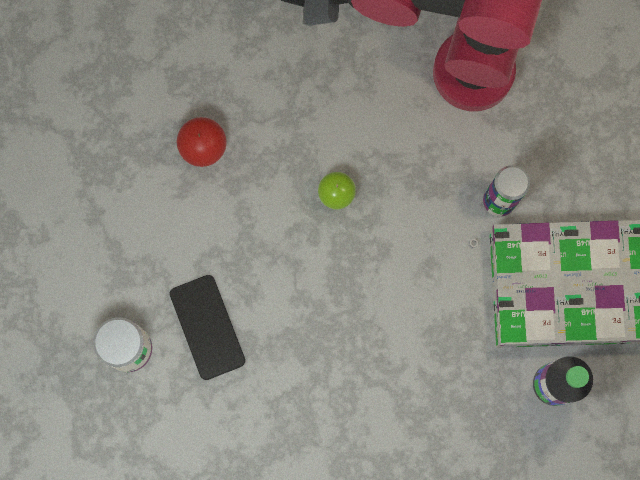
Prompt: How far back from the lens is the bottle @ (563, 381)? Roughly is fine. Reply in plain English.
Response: 1.7 m from the camera.

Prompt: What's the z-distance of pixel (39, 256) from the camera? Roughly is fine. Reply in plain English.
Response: It's 1.9 m away.

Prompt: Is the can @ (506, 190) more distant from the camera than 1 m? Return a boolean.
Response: true

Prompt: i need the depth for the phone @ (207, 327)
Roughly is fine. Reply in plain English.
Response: The camera is 1.9 m from the phone @ (207, 327).

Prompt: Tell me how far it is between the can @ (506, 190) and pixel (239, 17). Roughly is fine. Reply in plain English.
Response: My estimate is 0.5 m.

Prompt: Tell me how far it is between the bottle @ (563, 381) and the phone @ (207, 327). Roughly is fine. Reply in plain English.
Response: Roughly 0.6 m in a straight line.

